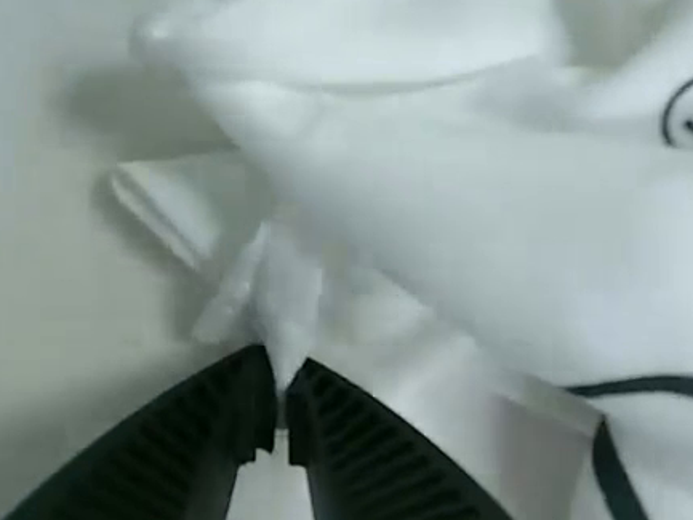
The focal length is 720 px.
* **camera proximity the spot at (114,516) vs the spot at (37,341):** The spot at (114,516)
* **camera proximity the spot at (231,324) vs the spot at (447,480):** The spot at (447,480)
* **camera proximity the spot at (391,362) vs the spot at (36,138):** The spot at (36,138)
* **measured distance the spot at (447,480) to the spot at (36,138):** 0.09 meters
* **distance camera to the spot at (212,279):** 0.14 meters
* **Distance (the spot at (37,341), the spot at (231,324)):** 0.03 meters
